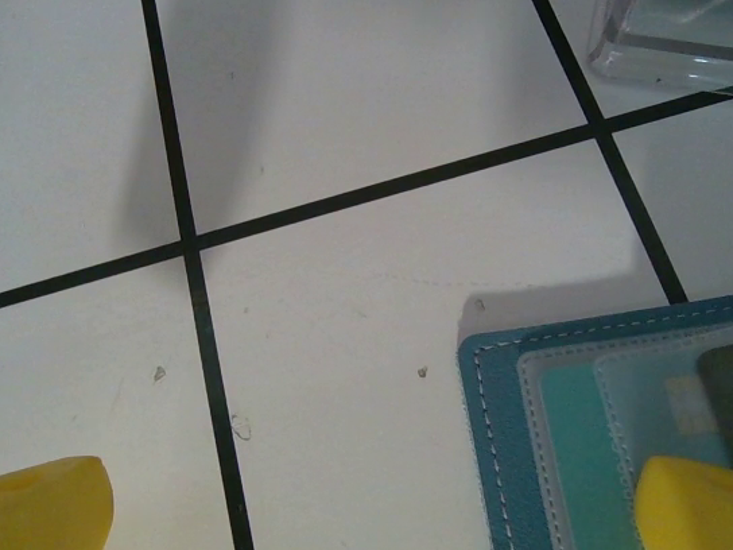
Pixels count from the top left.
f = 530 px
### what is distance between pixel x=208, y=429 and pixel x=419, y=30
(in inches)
Approx. 4.3 in.

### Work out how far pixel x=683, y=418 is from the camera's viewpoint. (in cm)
Approx. 10.0 cm.

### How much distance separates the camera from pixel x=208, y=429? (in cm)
Approx. 11.2 cm.

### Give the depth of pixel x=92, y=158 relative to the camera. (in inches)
Approx. 5.4 in.

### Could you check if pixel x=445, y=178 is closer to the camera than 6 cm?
No.

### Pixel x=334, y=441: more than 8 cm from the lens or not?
Yes.

